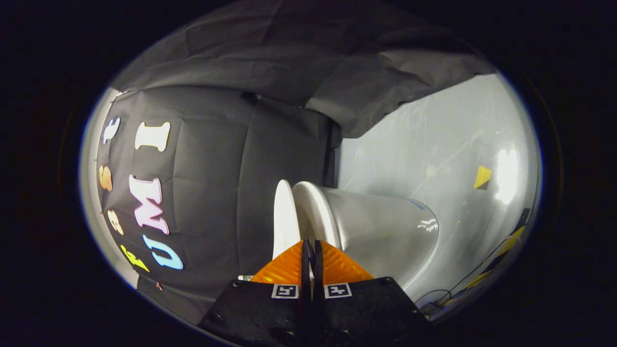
Estimate how far pixel (342, 80) lies from the grey glossy floor seen at (434, 144) in the physical scene. Measure in metres. Just the number. Answer: 0.450
Which of the two, pixel (300, 67) or pixel (185, 203), is further from the camera? Answer: pixel (185, 203)
What's the z-distance of the grey glossy floor seen at (434, 144) from the camera (metres)? Just the number. Answer: 0.328
Work out how far pixel (283, 275) is from the camera's viewpoint. Measure in metres. Just the number. Answer: 0.081
distance camera pixel (227, 91)
Measure in metres. Just the number. Answer: 0.590
Where along the depth axis is pixel (268, 94), counting from the camera (metres)? Just the number. Answer: 0.655
What depth would a depth sensor at the camera report for pixel (179, 162) (metres)? Just the number. Answer: 0.549
